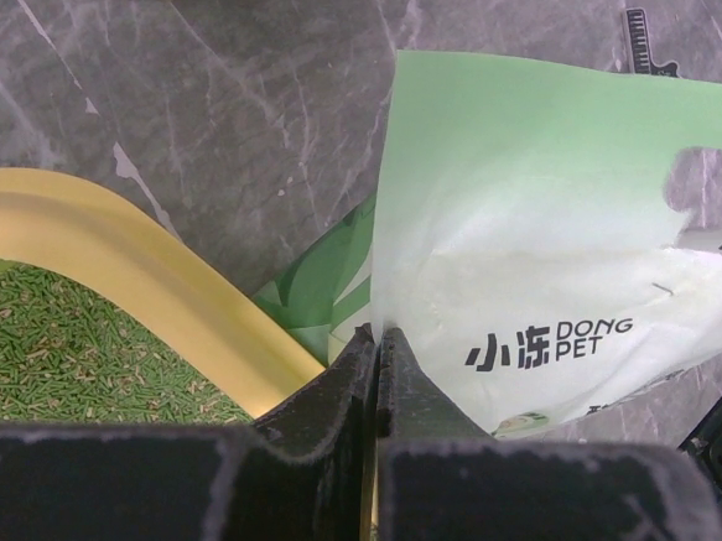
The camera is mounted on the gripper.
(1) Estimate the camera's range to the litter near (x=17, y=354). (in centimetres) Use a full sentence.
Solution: The litter near (x=17, y=354) lies at roughly 28.6 cm from the camera.
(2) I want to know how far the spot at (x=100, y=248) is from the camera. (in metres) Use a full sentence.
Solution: From where the picture was taken, the spot at (x=100, y=248) is about 0.180 m away.
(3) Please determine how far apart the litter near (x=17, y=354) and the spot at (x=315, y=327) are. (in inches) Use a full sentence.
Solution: Taking depth into account, the litter near (x=17, y=354) and the spot at (x=315, y=327) are 6.0 in apart.
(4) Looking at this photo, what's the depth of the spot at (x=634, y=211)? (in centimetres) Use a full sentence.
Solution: Looking through the camera, the spot at (x=634, y=211) is about 15.9 cm away.
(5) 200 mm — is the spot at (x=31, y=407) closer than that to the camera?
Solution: No.
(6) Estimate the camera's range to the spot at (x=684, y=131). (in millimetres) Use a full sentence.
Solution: The spot at (x=684, y=131) sits 149 mm from the camera.
